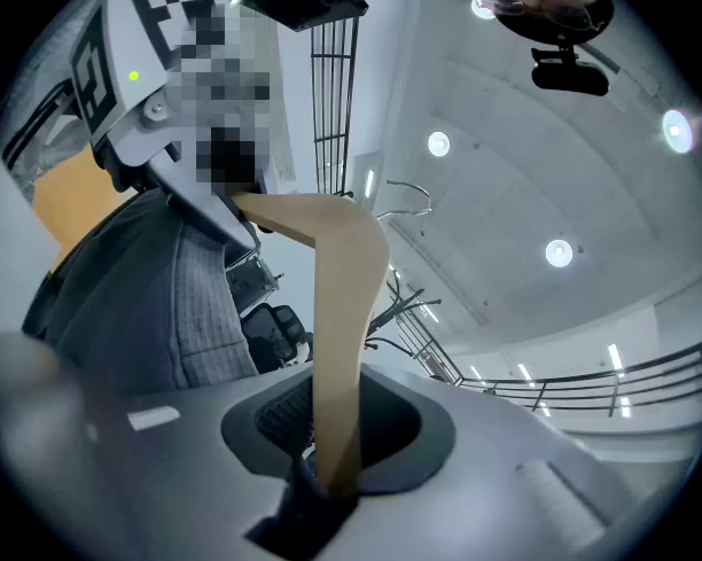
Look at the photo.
- Tell me how far into the scene the spot at <243, 203> sits, measured from the camera. Report lengths in metres. Roughly is fine.
= 0.1
- In the actual world, the spot at <426, 264> is how far from the spot at <371, 156>? Report lengths in metres. Roughly is fine.
= 4.0
- Tell me the distance from the viewpoint to the spot at <443, 147>. Report lengths in metres. Roughly is fine.
= 2.9
- The spot at <364, 298> is less than 0.07 m from camera, true?
= No.
- Find which of the spot at <371, 156> and the spot at <360, 129> lies farther from the camera.
= spot at <371, 156>
- How far from the camera would you say the spot at <483, 263> is? Report lengths in metres. Roughly is fine.
= 4.2
